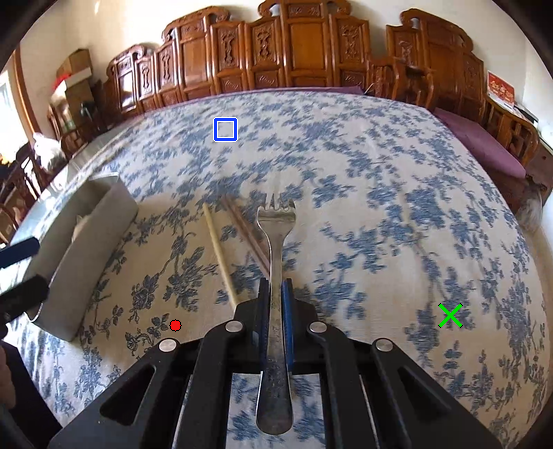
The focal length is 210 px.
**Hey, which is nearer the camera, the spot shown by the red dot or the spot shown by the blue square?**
the spot shown by the red dot

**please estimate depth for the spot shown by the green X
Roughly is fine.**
about 12 centimetres

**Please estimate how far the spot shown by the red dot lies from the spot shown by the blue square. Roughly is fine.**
about 35 centimetres

